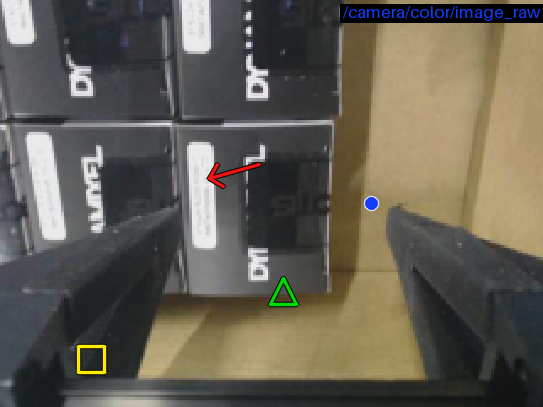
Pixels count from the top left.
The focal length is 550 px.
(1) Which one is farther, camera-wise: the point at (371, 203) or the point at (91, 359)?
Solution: point at (371, 203)
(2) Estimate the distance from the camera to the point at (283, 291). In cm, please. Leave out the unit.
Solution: 18.4
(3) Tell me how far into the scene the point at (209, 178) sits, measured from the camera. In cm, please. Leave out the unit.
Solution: 16.9
